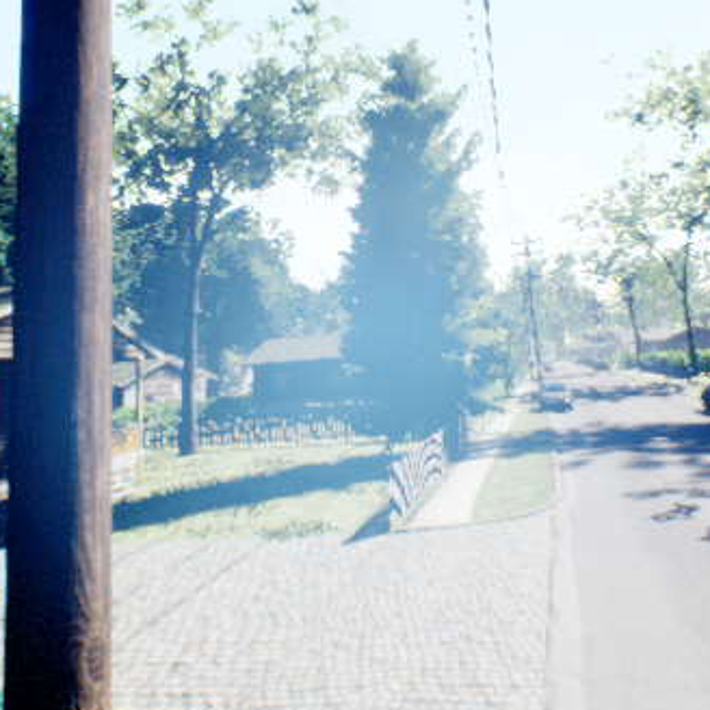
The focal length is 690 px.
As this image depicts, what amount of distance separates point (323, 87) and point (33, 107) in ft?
99.5

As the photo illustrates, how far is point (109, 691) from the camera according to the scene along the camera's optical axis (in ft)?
6.60

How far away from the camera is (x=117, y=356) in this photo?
84.2 ft

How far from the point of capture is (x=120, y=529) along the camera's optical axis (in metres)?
18.5

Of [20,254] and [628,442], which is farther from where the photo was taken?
[628,442]

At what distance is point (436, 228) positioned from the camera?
88.5 ft

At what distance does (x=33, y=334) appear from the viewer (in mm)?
1874

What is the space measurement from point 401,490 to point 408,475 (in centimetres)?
80

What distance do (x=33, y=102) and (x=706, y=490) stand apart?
57.0ft

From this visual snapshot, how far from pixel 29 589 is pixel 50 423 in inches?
15.2

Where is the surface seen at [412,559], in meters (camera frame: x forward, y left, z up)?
(12.97, -1.09, -3.49)

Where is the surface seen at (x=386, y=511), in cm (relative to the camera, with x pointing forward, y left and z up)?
(1744, -85, -360)

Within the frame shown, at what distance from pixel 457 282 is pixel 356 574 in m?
16.1

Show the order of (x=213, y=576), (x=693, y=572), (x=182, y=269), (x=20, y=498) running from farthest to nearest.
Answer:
(x=182, y=269) > (x=213, y=576) > (x=693, y=572) > (x=20, y=498)

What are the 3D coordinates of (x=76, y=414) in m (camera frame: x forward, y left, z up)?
(1.90, 0.70, -0.13)

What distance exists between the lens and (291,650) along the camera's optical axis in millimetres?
9583

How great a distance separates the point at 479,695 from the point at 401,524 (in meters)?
7.87

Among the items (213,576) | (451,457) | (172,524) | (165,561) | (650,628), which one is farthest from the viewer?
(451,457)

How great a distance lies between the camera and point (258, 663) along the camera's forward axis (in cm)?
932

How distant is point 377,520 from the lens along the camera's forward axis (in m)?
16.6

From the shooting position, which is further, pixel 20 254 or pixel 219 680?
pixel 219 680

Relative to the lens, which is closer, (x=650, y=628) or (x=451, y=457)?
(x=650, y=628)

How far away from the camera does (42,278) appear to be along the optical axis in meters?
1.88
